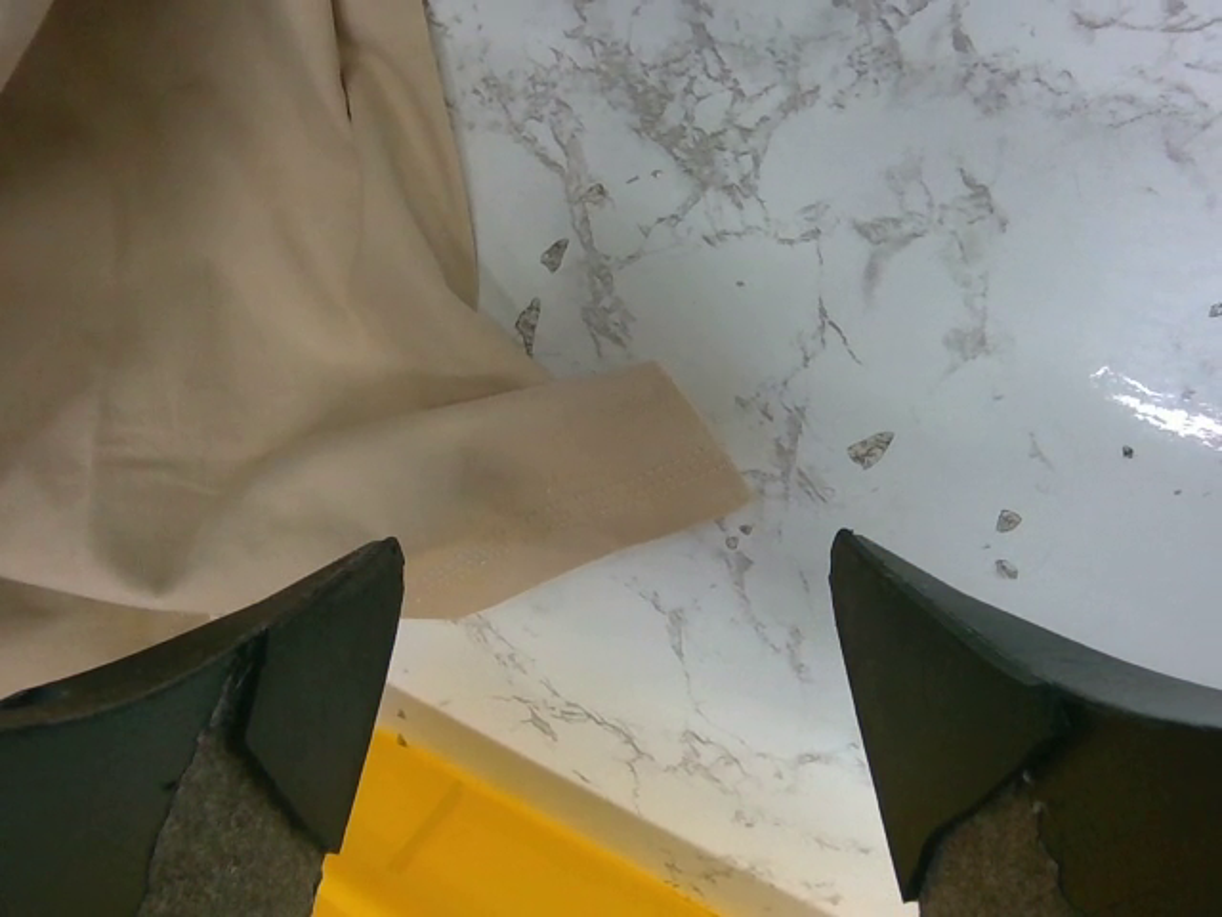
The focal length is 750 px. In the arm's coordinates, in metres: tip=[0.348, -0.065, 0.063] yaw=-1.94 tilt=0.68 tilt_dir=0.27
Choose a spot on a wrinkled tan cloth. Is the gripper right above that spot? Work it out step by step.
Wrinkled tan cloth: at (256, 377)
Going straight down, the gripper lands at: (698, 474)
Gap right in the picture: about -0.132 m
Gap up in the picture: about 0.017 m
Picture right, in the arm's axes = (cos(yaw), sin(yaw)) = (cos(-1.94), sin(-1.94)) = (-0.361, -0.933)
Picture up, in the arm's axes = (-sin(yaw), cos(yaw)) = (0.933, -0.361)
Move = gap right * picture right + gap up * picture up = -0.132 * (-0.361, -0.933) + 0.017 * (0.933, -0.361) = (0.064, 0.117) m
Target = tip + move = (0.348, -0.065) + (0.064, 0.117) = (0.412, 0.052) m
Length of the move = sqrt(0.064^2 + 0.117^2) = 0.133 m
Lined up (within 0.02 m)? 0.133 >= 0.02, so no
